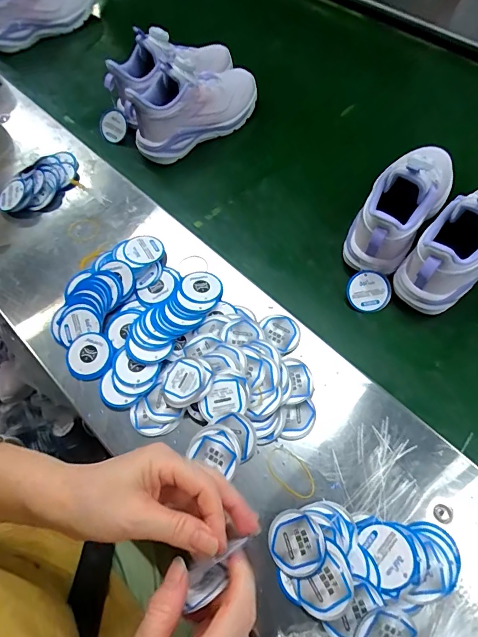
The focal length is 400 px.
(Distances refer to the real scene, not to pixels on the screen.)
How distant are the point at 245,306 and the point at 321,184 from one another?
228mm

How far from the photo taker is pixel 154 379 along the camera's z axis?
1.364 ft

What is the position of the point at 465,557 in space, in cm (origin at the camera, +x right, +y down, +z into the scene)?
(19.1, 20.1, 33.6)

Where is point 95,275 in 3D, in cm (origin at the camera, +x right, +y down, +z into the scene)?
(-16.6, -5.0, 46.3)

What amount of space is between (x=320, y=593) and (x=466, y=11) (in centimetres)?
91.9

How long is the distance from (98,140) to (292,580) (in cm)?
63.4

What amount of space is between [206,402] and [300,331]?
129 millimetres

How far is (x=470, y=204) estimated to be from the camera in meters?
0.399

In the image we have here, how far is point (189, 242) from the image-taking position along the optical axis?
19.63 inches

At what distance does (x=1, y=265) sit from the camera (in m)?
0.498

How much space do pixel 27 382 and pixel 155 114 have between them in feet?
1.650

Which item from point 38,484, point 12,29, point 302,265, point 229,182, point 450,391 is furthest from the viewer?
point 12,29

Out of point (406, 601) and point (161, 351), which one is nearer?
point (406, 601)

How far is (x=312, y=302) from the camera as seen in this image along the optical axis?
47.5cm

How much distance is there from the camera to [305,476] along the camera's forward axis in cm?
37.4

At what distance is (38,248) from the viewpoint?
1.672 feet

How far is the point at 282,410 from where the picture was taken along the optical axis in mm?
395

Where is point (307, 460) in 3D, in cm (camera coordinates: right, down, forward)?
(6.5, 13.4, 37.9)

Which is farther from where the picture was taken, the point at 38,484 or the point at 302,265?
the point at 302,265

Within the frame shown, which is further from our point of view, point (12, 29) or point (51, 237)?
point (12, 29)

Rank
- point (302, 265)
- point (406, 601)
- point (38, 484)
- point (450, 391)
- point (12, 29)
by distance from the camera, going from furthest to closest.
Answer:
point (12, 29) > point (302, 265) > point (450, 391) > point (406, 601) > point (38, 484)

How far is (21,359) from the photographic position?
2.347ft

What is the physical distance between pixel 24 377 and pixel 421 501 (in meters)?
0.652
